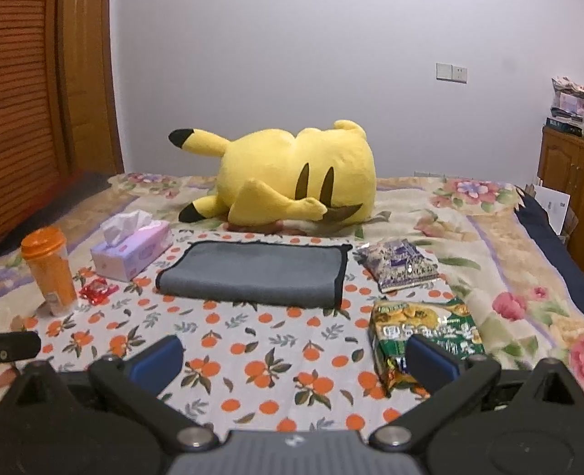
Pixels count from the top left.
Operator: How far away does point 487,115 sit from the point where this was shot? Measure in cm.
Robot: Point 487,115 sits about 153.4 cm away.
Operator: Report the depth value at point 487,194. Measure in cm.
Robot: I'd say 94.3 cm.
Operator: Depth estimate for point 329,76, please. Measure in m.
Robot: Maybe 1.633 m.
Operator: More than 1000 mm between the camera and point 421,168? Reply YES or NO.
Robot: YES.
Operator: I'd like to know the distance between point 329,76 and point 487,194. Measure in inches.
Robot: It's about 42.4 in.
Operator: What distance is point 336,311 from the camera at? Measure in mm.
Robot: The camera is 487 mm from point 336,311.
